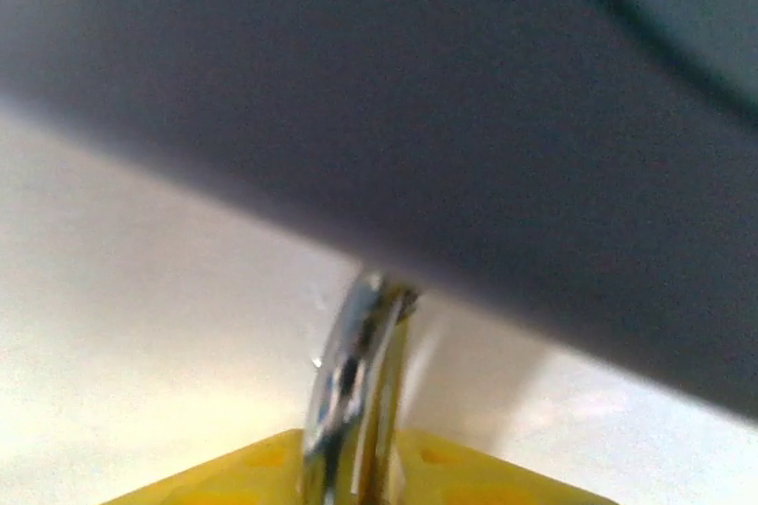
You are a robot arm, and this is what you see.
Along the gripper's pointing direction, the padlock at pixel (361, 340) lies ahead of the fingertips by 1.0 cm.
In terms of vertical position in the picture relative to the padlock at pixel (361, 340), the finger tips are further down.
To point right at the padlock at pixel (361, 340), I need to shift 0.2 cm right and 1.8 cm up.
